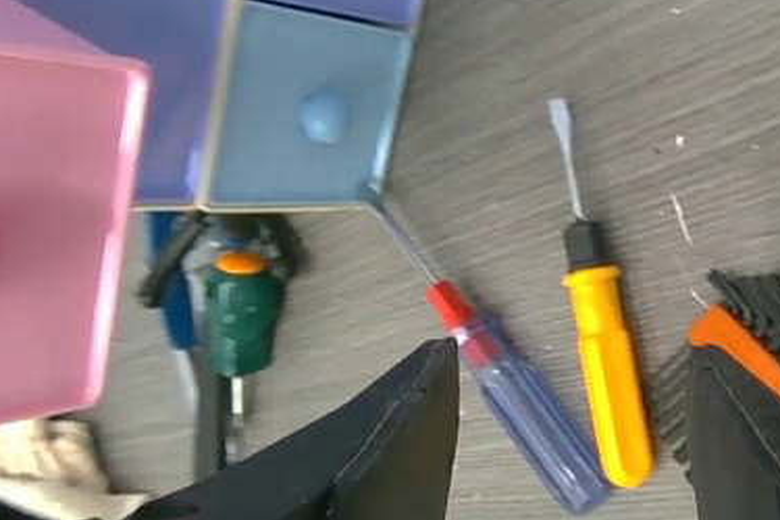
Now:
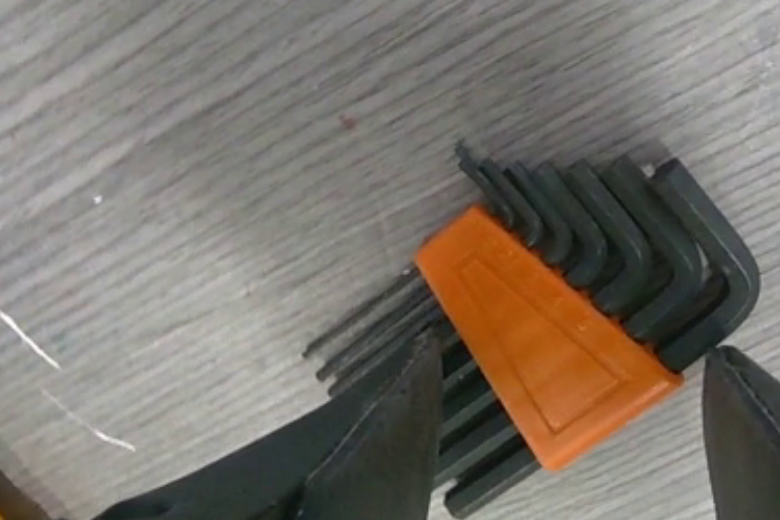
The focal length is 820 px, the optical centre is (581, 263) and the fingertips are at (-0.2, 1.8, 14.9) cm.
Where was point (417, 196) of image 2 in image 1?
out of view
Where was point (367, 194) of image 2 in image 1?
out of view
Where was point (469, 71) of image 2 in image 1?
out of view
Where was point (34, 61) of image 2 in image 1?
[755, 63]
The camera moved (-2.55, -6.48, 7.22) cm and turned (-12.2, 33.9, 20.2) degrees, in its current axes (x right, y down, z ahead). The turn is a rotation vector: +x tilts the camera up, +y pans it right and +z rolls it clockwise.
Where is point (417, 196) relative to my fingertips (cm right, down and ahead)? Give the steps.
Same point in image 1: out of view, so can't triangulate
Depth by eye ≈ 14.5 cm
Right of the camera = (x - centre x) · depth / focal length = (417 - 581) · 14.5 / 820 = -2.9 cm
Down from the camera = (y - centre y) · depth / focal length = (196 - 263) · 14.5 / 820 = -1.2 cm
Offset = (right, down, depth) - fingertips = (-2.9, -1.2, 14.5) - (-0.2, 1.8, 14.9) = (-2.7, -3.0, -0.4) cm
Between the fingers? no
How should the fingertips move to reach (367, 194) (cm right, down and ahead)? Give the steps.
Same point in image 1: out of view, so can't triangulate
Depth by eye ≈ 14.5 cm
Right of the camera = (x - centre x) · depth / focal length = (367 - 581) · 14.5 / 820 = -3.8 cm
Down from the camera = (y - centre y) · depth / focal length = (194 - 263) · 14.5 / 820 = -1.2 cm
Offset = (right, down, depth) - fingertips = (-3.8, -1.2, 14.5) - (-0.2, 1.8, 14.9) = (-3.6, -3.0, -0.4) cm
Between the fingers? no
